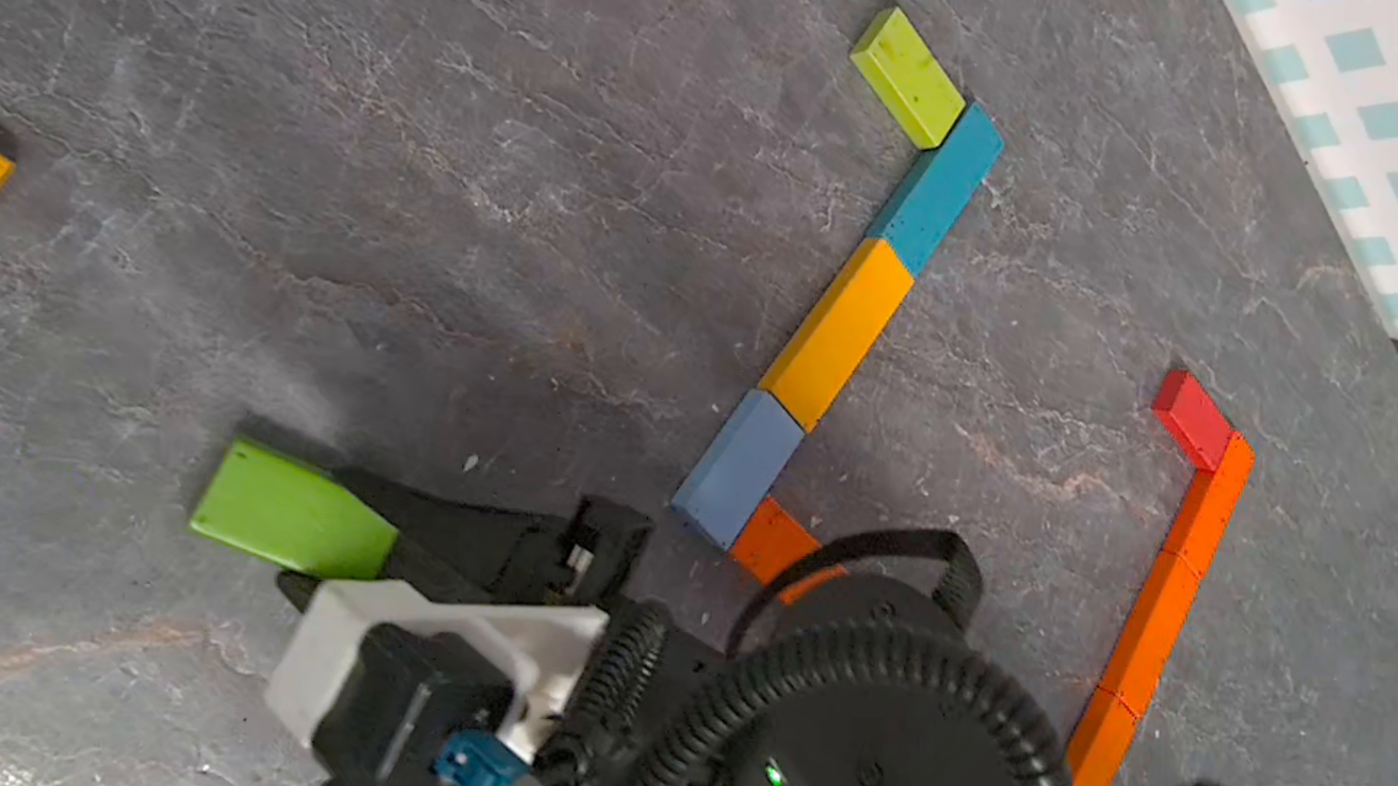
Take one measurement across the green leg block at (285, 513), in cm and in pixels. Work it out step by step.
Actual span ≈ 6.0 cm
Edges: (211, 481), (387, 557)
Apparent span = √((387 − 211)² + (557 − 481)²) = 192 px
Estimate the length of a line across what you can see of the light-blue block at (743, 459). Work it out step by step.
Actual span ≈ 6.1 cm
Edges: (698, 528), (780, 405)
Apparent span = √((780 − 698)² + (528 − 405)²) = 148 px
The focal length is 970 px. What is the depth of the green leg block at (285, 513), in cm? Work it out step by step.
Depth = focal length × actual span / apparent span = 970 × 6.0 / 192 = 30.3 cm
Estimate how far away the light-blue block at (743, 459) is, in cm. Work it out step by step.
Depth = focal length × actual span / apparent span = 970 × 6.1 / 148 = 40.0 cm
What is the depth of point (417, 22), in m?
0.36
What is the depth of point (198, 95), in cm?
32.0
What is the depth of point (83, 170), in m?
0.30
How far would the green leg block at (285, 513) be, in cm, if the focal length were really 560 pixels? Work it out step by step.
Depth = focal length × actual span / apparent span = 560 × 6.0 / 192 = 17.5 cm
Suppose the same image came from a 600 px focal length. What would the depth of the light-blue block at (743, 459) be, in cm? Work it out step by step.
Depth = focal length × actual span / apparent span = 600 × 6.1 / 148 = 24.7 cm
